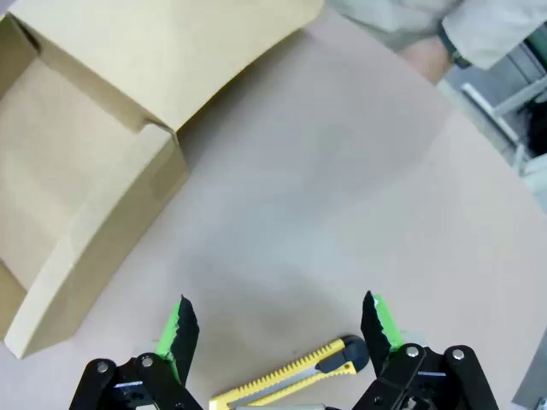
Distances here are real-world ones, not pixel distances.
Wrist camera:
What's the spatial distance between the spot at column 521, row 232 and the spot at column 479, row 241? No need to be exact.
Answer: Somewhere around 9 cm.
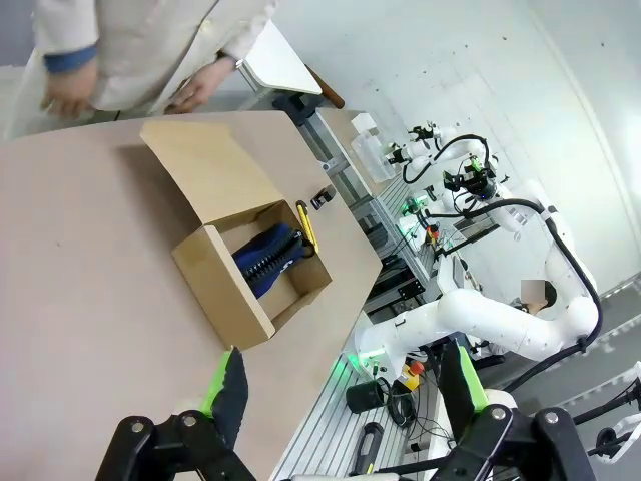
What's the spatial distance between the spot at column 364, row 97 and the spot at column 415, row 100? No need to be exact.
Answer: Somewhere around 48 cm.
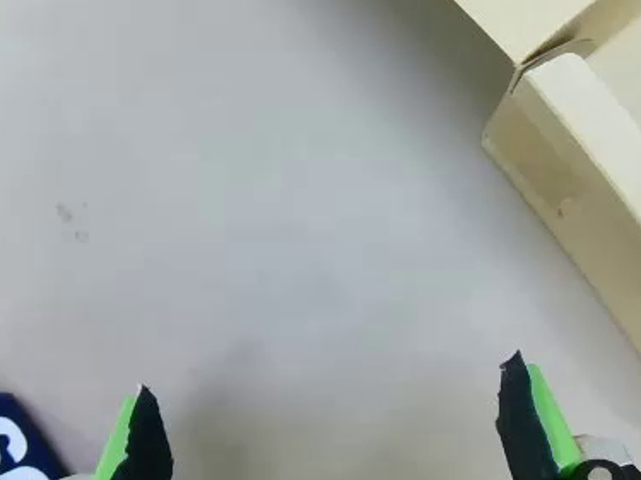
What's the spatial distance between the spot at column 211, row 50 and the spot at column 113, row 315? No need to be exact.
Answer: Somewhere around 12 cm.
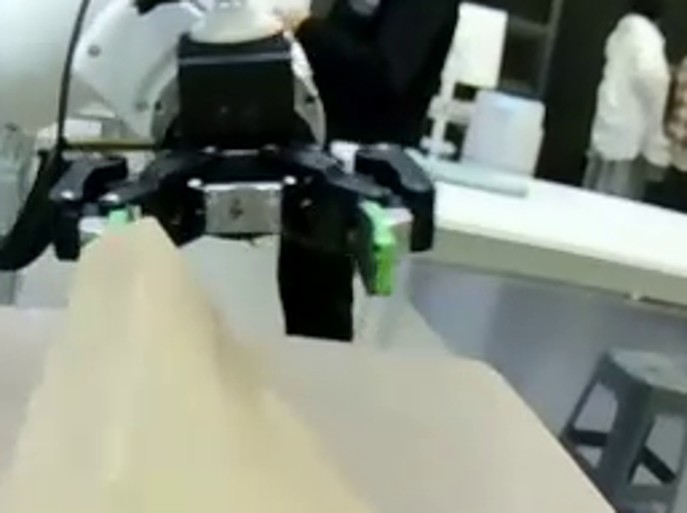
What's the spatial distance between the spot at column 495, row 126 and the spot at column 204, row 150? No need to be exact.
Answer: Somewhere around 420 cm.
